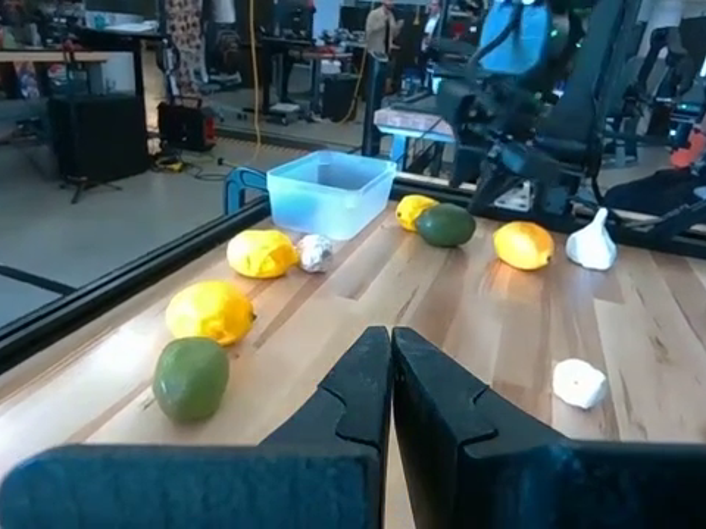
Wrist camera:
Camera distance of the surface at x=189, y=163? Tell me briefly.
4.00 metres.
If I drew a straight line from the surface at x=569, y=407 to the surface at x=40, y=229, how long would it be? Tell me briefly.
2.95 metres or so.
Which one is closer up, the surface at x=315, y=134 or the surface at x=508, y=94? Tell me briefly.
It looks like the surface at x=508, y=94 is nearer.
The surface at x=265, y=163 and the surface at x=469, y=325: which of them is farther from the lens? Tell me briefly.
The surface at x=265, y=163 sits farther back.
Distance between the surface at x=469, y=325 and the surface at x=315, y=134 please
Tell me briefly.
Just about 5.10 metres.
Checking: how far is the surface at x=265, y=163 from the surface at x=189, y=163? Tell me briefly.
About 0.64 metres, straight-line.
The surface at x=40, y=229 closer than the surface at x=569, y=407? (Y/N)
N
